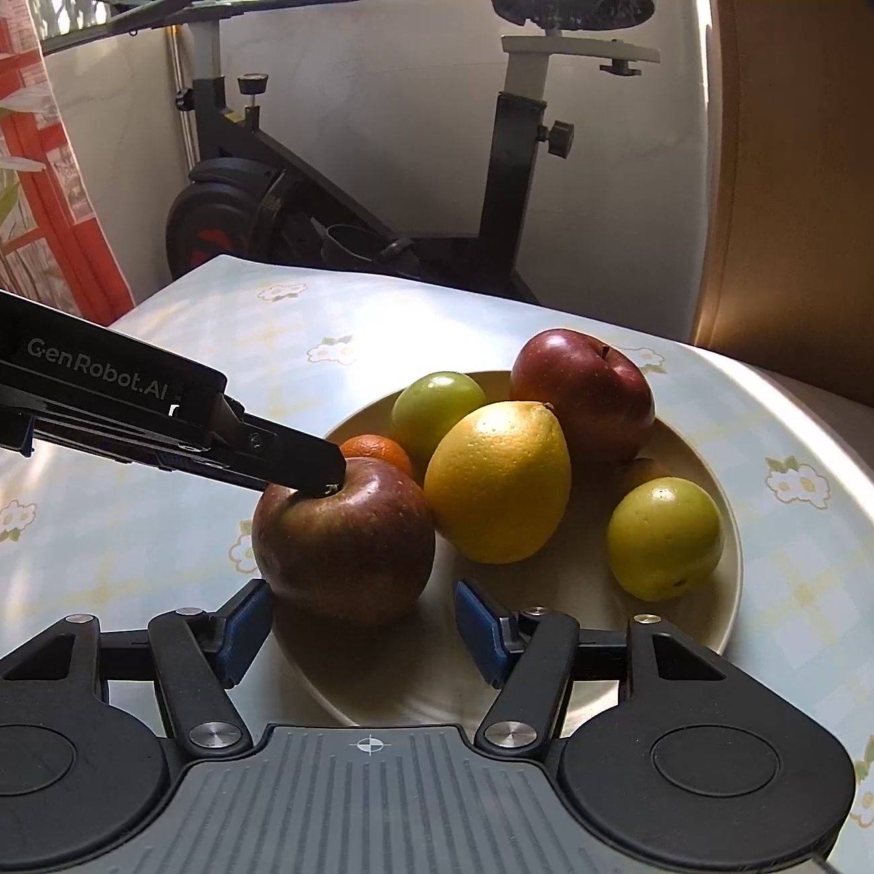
Question: Quick check: the lemon wider than 3 inches? (Y/N)
Answer: N.

